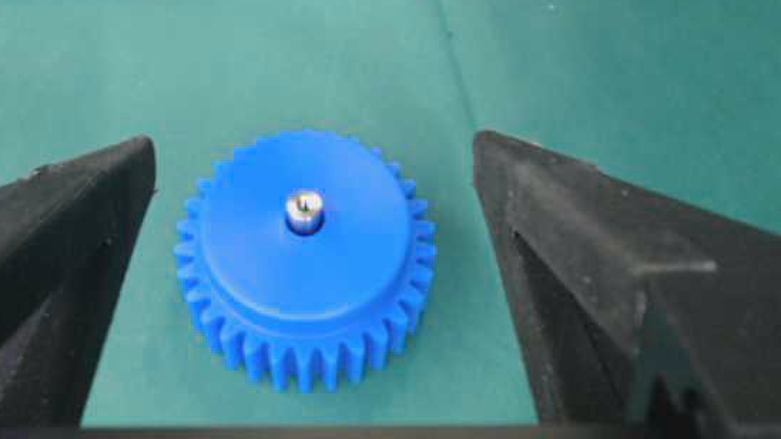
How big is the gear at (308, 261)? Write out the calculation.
Physical span: about 8.3 cm
Endpoints: (176, 247), (433, 275)
Span in the image = sqrt((433 - 176)^2 + (275 - 247)^2) = 259 px
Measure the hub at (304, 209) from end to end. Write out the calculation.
Physical span: about 1.5 cm
Endpoints: (304, 190), (304, 235)
Span in the image = 235 - 190 = 45 px
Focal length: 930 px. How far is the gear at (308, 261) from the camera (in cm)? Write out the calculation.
Distance from the camera = focal length * physical span / span in the image = 930 * 8.3 / 259 = 29.8 cm
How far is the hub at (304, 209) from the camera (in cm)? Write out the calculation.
Distance from the camera = focal length * physical span / span in the image = 930 * 1.5 / 45 = 31.0 cm
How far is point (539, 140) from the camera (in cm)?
36.4
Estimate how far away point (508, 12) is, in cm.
40.1
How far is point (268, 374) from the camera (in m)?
0.312
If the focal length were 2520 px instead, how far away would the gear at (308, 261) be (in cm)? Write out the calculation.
Distance from the camera = focal length * physical span / span in the image = 2520 * 8.3 / 259 = 80.8 cm
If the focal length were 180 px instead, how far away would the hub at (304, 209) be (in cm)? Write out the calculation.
Distance from the camera = focal length * physical span / span in the image = 180 * 1.5 / 45 = 6.0 cm
